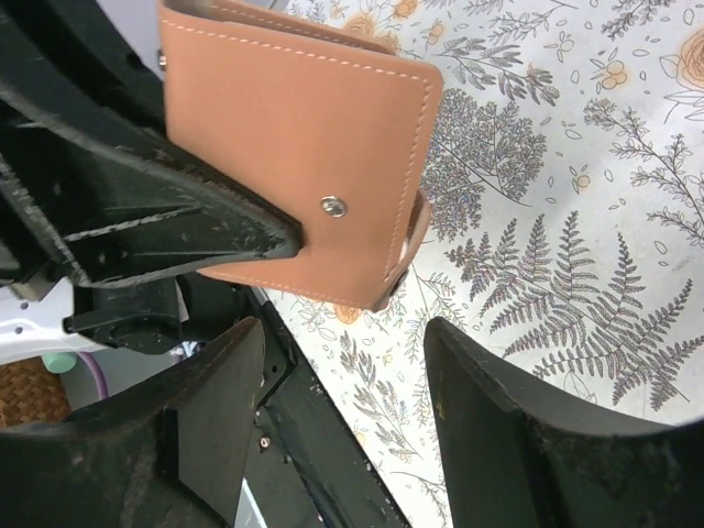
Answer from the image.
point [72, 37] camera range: 15 cm
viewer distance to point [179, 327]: 39 cm
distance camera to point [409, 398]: 34 cm
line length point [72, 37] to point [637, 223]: 28 cm
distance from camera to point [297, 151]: 14 cm
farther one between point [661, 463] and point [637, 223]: point [637, 223]
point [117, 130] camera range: 15 cm
